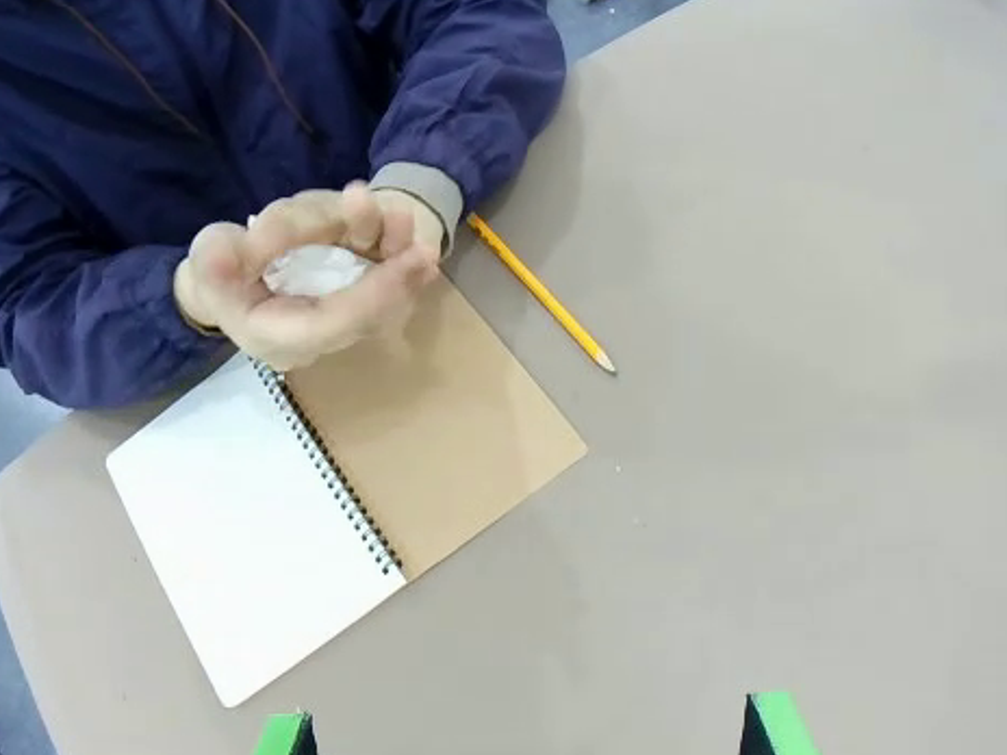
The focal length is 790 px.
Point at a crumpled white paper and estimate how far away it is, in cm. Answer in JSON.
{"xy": [317, 272], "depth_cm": 37.6}
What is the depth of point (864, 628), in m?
0.40
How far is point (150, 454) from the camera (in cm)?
53.9
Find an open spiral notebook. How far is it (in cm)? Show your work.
Location: (283, 521)
Edges: (163, 584), (501, 343)
Size in pixels = sqrt((501 - 163)^2 + (584 - 343)^2) = 415 px
Actual size: about 27.8 cm
Depth = focal length * actual size / size in pixels = 790 * 27.8 / 415 = 52.9 cm
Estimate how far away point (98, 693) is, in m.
0.50
